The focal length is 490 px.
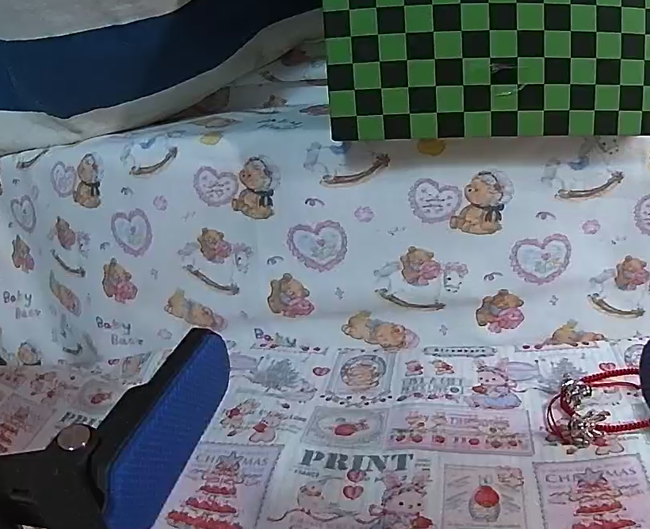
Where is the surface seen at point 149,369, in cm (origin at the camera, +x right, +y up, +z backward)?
(-12.6, -7.6, -32.6)

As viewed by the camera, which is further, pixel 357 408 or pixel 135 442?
pixel 357 408

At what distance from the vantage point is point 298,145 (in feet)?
0.876

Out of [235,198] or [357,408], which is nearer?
[357,408]

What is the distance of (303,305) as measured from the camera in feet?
1.015

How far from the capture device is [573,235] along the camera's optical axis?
251mm

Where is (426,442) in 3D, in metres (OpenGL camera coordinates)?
(0.045, -0.088, -0.224)

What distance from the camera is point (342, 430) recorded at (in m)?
0.245

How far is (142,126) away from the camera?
0.343 metres

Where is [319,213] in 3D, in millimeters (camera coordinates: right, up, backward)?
(-3, 29, -279)

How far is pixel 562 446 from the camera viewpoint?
8.10 inches

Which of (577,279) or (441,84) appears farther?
(577,279)

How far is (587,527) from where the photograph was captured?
0.525ft

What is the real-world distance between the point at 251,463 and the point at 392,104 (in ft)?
0.621

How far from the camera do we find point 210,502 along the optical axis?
8.22 inches

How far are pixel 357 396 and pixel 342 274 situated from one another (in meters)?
0.073

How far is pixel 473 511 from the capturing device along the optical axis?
0.183 m

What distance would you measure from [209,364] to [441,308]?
8.01 inches

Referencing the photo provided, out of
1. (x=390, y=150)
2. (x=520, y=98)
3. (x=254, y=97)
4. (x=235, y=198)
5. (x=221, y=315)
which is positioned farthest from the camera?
(x=254, y=97)

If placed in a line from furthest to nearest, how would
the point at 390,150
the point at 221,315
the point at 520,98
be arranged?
the point at 221,315 > the point at 390,150 > the point at 520,98

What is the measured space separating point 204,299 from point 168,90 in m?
0.146

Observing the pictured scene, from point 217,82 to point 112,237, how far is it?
0.443 ft

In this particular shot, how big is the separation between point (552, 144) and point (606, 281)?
95 millimetres
